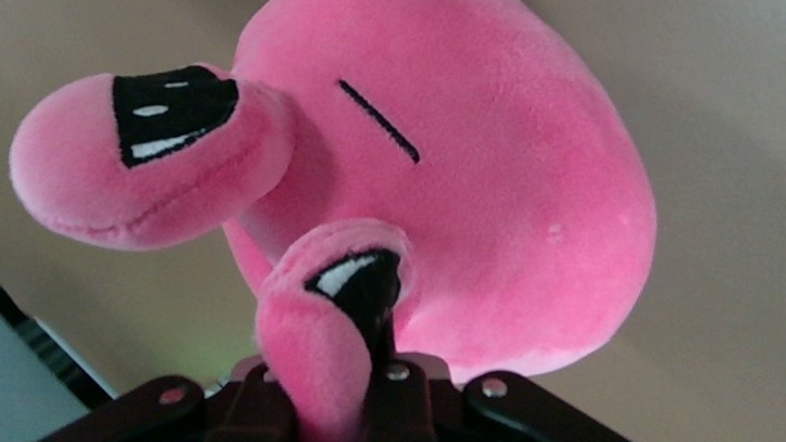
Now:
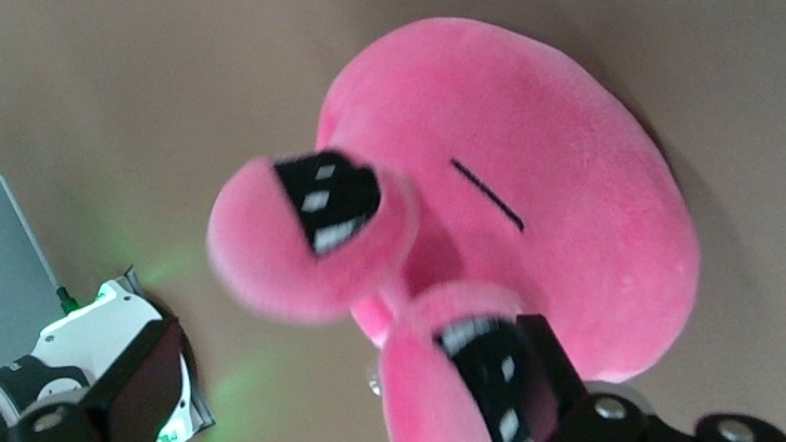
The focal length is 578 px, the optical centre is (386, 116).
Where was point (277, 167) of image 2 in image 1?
moved
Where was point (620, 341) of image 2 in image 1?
moved
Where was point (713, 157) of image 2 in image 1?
[764, 157]
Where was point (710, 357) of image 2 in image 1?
out of view
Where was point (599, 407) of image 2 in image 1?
on the gripper
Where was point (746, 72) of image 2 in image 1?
[774, 92]
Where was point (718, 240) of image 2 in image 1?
[782, 217]
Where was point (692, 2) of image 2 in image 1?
[721, 49]
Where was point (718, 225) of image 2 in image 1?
[780, 206]
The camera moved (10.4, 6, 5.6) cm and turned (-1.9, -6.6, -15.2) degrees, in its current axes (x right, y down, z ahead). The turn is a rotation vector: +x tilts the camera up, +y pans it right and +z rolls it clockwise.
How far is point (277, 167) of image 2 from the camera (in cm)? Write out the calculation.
Match in image 1: it moved, so can't triangulate
Depth ≈ 18.4 cm
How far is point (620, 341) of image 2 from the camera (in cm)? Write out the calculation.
Match in image 1: it moved, so can't triangulate
Depth ≈ 21.8 cm
